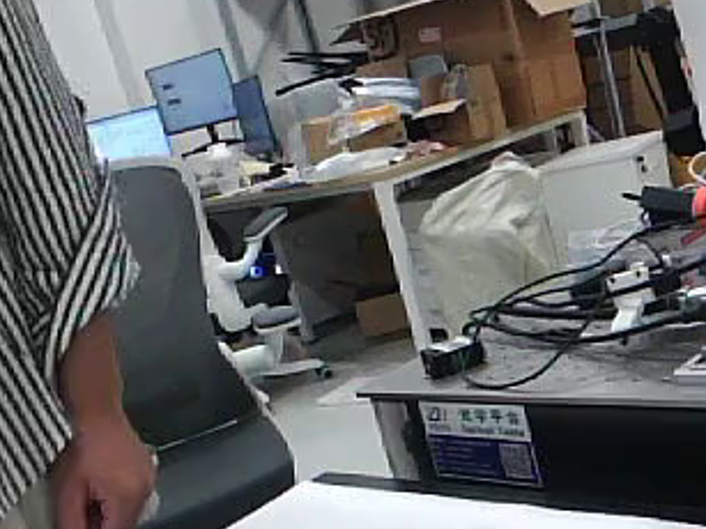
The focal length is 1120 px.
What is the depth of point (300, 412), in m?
3.678
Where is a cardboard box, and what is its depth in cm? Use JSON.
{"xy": [461, 113], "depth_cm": 366.8}
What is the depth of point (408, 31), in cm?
382.5
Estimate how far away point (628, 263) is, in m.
0.981
